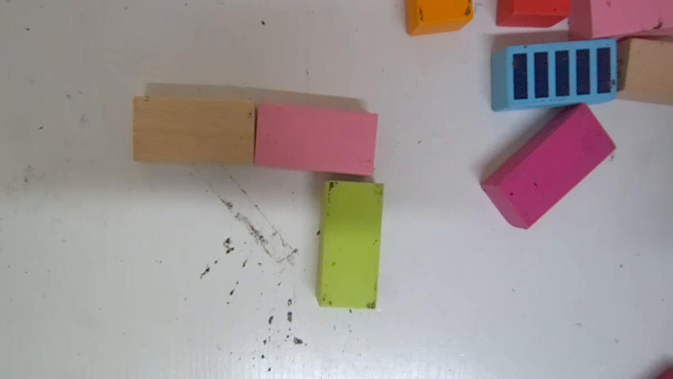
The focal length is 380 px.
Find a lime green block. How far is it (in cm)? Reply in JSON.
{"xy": [351, 244], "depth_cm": 18.9}
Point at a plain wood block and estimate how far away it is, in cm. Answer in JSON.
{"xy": [194, 130], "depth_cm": 18.4}
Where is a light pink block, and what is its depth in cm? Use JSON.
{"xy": [315, 139], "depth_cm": 18.5}
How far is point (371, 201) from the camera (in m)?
0.188
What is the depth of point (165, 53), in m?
0.194
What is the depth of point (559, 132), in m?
0.190
